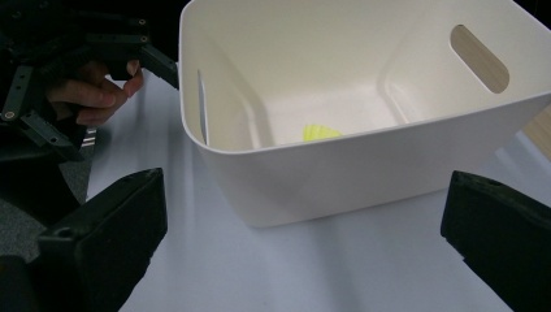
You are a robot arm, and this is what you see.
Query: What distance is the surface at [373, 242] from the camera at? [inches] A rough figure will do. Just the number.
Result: 11
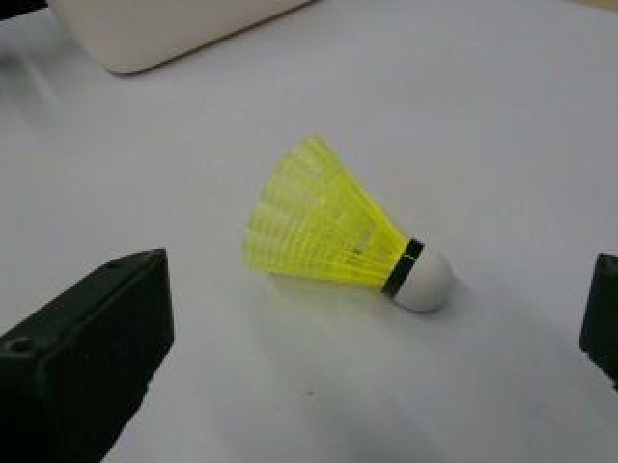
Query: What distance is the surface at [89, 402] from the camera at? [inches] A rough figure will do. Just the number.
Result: 3
